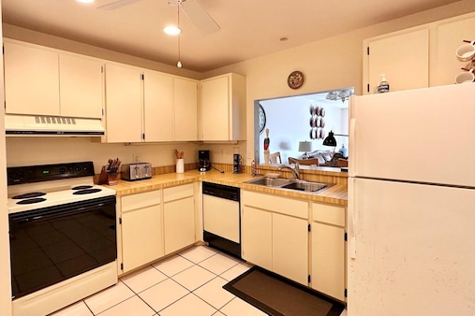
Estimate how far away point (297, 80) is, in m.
2.781
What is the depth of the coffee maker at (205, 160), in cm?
359.4
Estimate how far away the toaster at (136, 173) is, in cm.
286.1
